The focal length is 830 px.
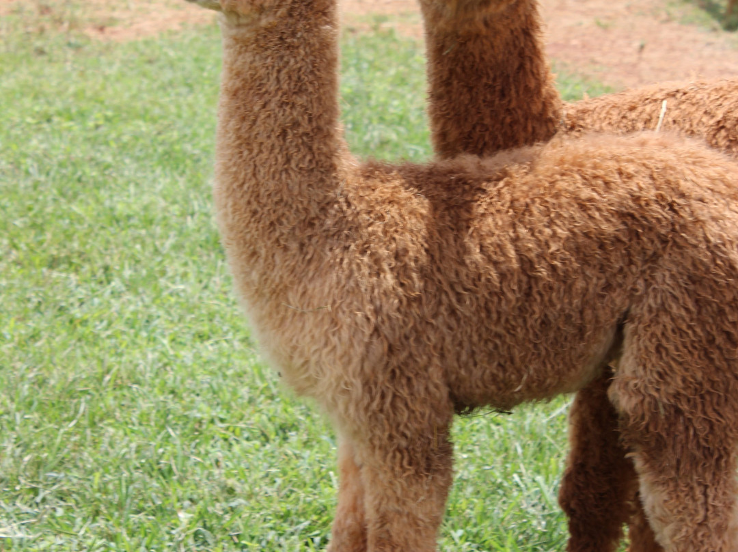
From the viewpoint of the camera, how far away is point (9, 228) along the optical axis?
16.7ft

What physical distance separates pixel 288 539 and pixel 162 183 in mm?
3353

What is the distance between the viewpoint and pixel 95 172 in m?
5.89

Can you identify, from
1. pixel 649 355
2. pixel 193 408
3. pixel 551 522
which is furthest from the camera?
pixel 193 408

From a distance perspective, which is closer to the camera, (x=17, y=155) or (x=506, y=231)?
(x=506, y=231)

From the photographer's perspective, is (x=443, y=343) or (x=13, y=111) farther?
(x=13, y=111)

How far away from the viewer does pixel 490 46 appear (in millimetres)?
2533

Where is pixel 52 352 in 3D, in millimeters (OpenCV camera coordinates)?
(-1499, 365, 3938)

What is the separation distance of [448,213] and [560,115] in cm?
73

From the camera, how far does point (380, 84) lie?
7559 millimetres

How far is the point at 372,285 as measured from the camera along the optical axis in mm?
2104

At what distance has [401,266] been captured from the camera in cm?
213

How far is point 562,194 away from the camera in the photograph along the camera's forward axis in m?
2.16

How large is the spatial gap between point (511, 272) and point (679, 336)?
1.46 feet

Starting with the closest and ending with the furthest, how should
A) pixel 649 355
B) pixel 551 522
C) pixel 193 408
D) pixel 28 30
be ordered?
pixel 649 355
pixel 551 522
pixel 193 408
pixel 28 30

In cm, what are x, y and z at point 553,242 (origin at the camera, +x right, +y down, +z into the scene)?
(47, -8, 211)

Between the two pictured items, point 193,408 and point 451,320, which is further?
point 193,408

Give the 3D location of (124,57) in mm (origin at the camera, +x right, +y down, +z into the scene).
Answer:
(-2494, -2223, 8453)

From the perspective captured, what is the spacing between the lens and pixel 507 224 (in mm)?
2152

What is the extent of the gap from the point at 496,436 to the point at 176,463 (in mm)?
1340

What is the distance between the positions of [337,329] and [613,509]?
1.29m

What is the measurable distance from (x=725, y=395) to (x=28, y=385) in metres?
2.87

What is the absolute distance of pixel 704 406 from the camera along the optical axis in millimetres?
2113
